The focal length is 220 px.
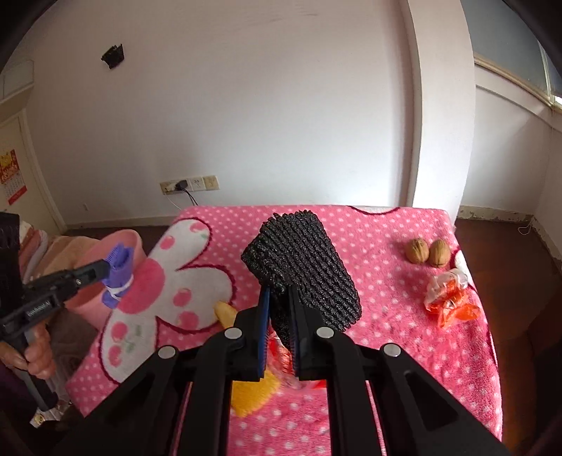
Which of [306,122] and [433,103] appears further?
[306,122]

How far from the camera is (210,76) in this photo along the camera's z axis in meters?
0.743

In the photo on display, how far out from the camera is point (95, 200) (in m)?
1.444

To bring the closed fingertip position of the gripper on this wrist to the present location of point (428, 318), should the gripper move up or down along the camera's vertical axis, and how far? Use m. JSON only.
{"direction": "down", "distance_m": 0.052}

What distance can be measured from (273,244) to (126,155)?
1.489m

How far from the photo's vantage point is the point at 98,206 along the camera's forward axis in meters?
1.491

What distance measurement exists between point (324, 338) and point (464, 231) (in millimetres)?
1329

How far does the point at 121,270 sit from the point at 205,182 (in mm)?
1056

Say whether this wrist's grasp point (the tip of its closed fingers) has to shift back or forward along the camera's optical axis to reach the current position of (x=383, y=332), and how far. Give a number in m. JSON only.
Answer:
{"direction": "forward", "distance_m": 0.063}

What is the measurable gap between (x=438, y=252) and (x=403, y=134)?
0.784 meters

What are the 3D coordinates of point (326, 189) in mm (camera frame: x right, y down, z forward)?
(227, -239, 1020)

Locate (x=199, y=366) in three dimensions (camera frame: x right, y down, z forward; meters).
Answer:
(-0.026, 0.041, 0.058)

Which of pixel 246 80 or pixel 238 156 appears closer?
pixel 246 80

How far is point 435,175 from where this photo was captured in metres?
0.720

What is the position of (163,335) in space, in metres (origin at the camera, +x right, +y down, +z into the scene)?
(-0.144, 0.121, 0.223)

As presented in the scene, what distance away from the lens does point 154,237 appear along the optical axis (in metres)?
1.334

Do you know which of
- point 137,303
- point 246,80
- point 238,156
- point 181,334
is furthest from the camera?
point 238,156

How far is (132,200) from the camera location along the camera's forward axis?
4.398ft

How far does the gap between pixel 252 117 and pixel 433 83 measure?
2.562 ft

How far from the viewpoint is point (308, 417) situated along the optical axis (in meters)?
0.138

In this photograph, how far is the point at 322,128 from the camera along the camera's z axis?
0.833 m

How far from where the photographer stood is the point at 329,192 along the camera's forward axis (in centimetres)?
103.0

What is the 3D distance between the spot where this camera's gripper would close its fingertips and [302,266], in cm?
2.5

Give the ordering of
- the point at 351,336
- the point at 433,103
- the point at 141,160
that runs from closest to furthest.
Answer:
the point at 351,336 < the point at 433,103 < the point at 141,160

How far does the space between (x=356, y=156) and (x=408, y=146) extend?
0.256 meters

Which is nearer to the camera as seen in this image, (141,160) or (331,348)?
(331,348)

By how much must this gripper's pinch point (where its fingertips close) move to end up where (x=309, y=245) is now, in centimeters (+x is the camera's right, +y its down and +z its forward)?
(1.9, -3.2, 1.8)
